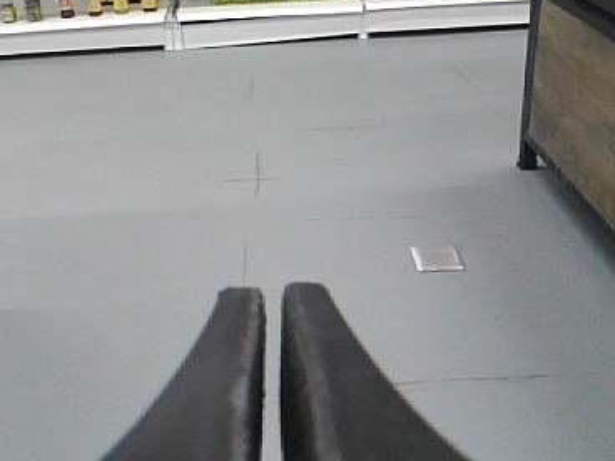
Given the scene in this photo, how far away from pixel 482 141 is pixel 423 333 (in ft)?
3.658

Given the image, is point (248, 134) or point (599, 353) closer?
point (599, 353)

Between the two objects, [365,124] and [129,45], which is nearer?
[365,124]

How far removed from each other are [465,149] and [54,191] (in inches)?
50.71

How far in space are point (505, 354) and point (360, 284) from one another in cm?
38.8

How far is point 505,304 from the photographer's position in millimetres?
1859

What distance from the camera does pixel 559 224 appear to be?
218.2 centimetres

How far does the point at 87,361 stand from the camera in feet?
5.655

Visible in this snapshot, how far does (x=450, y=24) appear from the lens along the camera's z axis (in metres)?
3.891

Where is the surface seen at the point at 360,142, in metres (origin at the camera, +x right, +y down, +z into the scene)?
(0.174, -0.291, 2.744)

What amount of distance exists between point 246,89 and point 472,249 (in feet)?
4.945

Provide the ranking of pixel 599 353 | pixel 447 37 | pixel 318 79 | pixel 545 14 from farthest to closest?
pixel 447 37 > pixel 318 79 > pixel 545 14 > pixel 599 353

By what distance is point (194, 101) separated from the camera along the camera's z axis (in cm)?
319.5

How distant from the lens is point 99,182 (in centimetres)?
252.0

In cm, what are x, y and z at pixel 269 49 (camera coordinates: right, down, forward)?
(-17.4, -84.4, 378.8)

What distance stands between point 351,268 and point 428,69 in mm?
1659

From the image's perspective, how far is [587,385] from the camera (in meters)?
1.617

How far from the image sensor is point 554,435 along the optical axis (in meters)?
1.501

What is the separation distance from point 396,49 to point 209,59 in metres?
0.851

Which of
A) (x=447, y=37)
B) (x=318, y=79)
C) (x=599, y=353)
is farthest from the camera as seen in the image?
(x=447, y=37)

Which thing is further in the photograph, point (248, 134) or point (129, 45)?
point (129, 45)

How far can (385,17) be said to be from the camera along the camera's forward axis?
3854 millimetres

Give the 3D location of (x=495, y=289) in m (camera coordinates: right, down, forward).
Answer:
(0.420, 0.131, 1.914)
